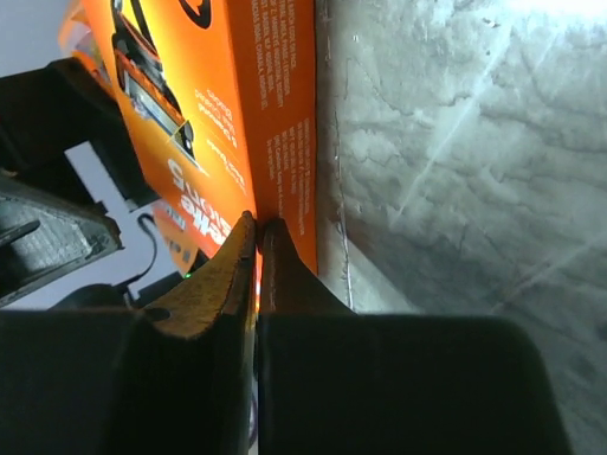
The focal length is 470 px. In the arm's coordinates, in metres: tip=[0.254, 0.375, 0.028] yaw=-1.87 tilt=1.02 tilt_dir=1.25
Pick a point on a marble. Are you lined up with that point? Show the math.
Marble: at (485, 39)
Going straight down, the gripper lands at: (300, 209)
Offset right in the picture ≈ 0.038 m
Offset up in the picture ≈ 0.083 m
Picture right, in the arm's axes = (cos(yaw), sin(yaw)) = (cos(-1.87), sin(-1.87)) = (-0.295, -0.956)
Picture up, in the arm's axes = (-sin(yaw), cos(yaw)) = (0.956, -0.295)
Move = offset right * picture right + offset up * picture up = 0.038 * (-0.295, -0.956) + 0.083 * (0.956, -0.295) = (0.068, -0.061) m
Target = tip + move = (0.254, 0.375) + (0.068, -0.061) = (0.322, 0.314) m
Length of the move = sqrt(0.068^2 + (-0.061)^2) = 0.091 m
Lined up (within 0.02 m)? 0.091 >= 0.02, so no
